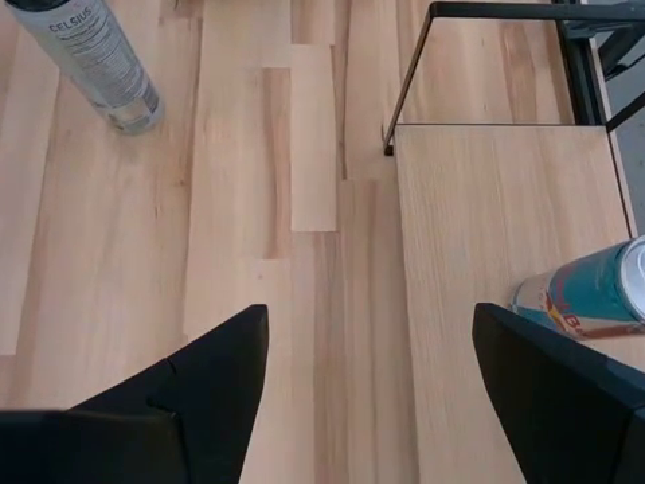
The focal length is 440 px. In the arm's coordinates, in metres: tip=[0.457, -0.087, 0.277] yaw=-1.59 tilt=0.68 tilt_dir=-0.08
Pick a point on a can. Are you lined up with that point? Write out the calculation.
Can: at (641, 288)
Spot straight below the gripper: (333, 368)
Error right in the image ~ 0.150 m
Error up in the image ~ 0.032 m
Image right, in the arm's axes = (cos(yaw), sin(yaw)) = (cos(-1.59), sin(-1.59)) = (-0.019, -1.000)
Image up, in the arm's axes = (-sin(yaw), cos(yaw)) = (1.000, -0.019)
Move = error right * image right + error up * image up = 0.150 * (-0.019, -1.000) + 0.032 * (1.000, -0.019) = (0.029, -0.151) m
Goal = tip + move = (0.457, -0.087) + (0.029, -0.151) = (0.486, -0.238) m
Distance to move = sqrt(0.029**2 + (-0.151)**2) = 0.154 m
Lined up (within 0.02 m)? 0.154 >= 0.02, so no
